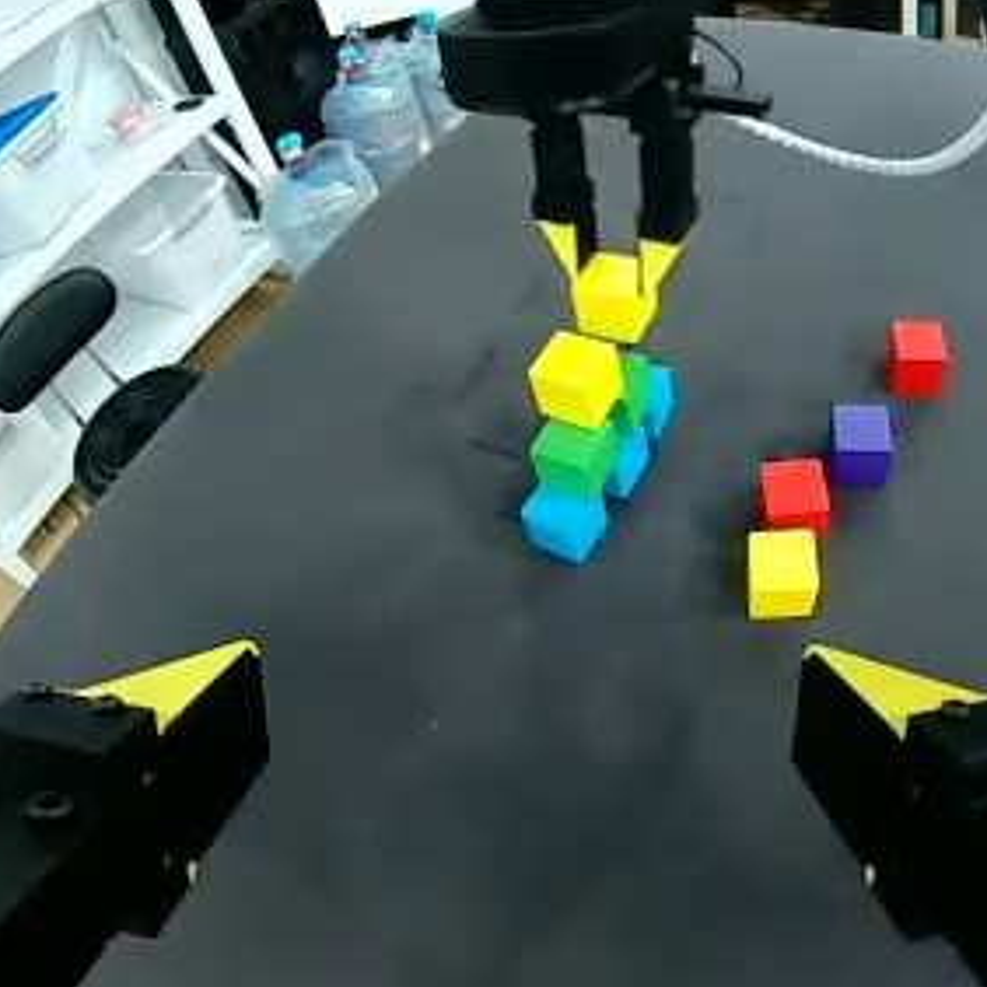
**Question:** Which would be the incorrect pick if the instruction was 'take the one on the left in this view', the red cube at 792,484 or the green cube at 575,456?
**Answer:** The red cube.

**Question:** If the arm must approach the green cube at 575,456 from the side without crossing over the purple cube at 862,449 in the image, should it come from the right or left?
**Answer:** Left.

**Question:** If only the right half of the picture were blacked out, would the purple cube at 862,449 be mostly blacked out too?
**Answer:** Yes.

